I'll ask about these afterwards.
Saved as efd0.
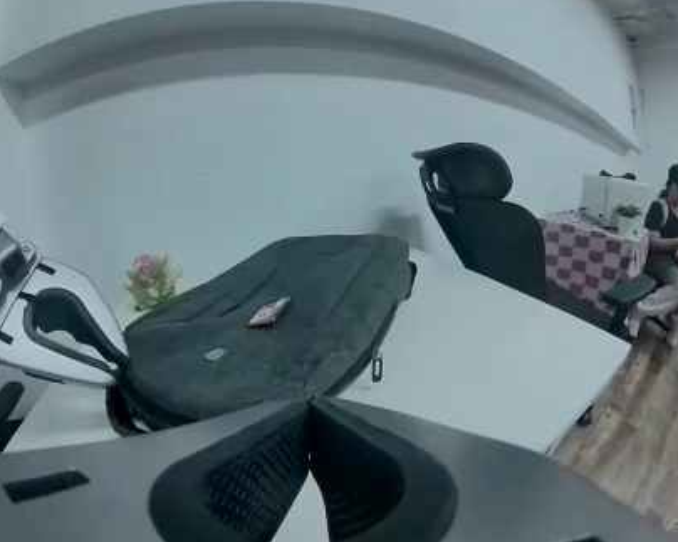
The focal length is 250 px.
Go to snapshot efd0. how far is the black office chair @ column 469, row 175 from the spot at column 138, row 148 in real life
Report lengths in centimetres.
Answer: 90.5 cm
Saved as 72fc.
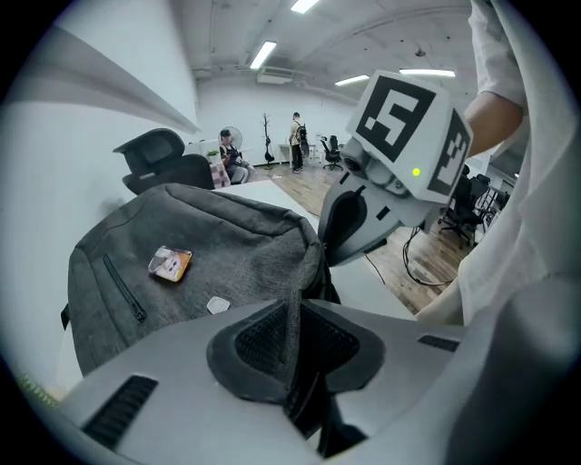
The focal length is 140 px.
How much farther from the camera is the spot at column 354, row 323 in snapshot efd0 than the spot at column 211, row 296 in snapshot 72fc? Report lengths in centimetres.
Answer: 12.7 cm
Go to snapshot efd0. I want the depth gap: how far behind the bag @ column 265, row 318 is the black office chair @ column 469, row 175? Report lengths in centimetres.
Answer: 26.0 cm
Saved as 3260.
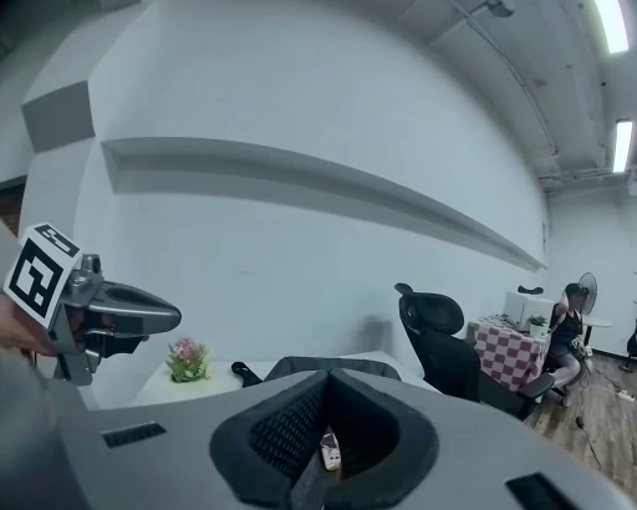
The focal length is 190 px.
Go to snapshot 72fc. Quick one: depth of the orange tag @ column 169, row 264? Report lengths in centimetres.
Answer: 14.6 cm
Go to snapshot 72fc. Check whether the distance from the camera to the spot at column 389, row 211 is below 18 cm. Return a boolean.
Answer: true
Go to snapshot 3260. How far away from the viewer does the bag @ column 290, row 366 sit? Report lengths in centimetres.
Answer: 44.1 cm
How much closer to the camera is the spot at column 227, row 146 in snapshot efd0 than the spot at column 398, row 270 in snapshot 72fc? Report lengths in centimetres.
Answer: 39.9 cm
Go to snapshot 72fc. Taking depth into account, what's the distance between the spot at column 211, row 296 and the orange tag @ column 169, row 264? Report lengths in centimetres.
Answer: 8.0 cm
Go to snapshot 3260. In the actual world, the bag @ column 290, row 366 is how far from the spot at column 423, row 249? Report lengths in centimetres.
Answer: 97.9 cm
